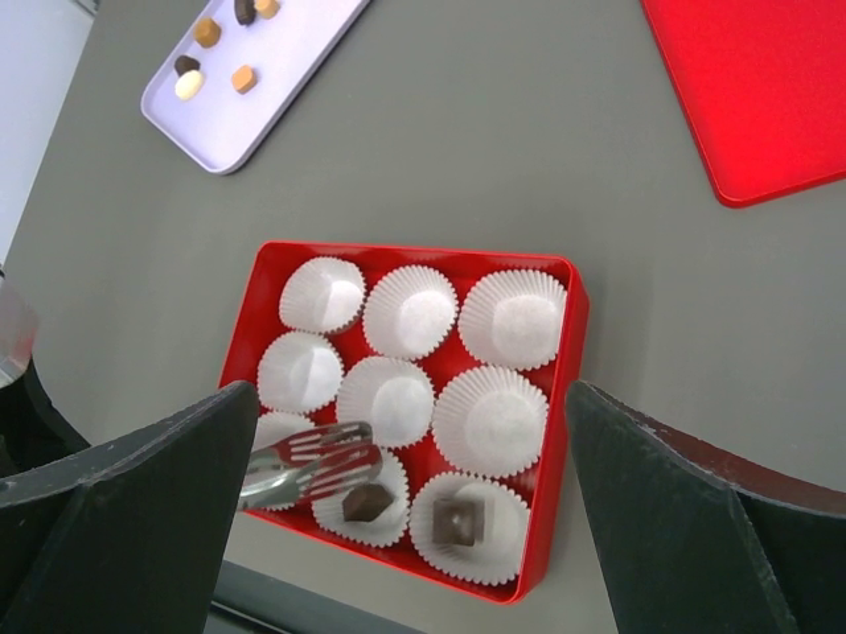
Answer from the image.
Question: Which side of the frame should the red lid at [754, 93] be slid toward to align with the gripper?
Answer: Left

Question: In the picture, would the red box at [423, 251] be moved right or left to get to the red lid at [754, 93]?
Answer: Right

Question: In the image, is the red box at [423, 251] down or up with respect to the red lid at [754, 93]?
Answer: Down

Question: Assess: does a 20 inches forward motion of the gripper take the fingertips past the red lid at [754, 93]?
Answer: Yes

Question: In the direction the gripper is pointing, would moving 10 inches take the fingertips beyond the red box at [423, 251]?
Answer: Yes

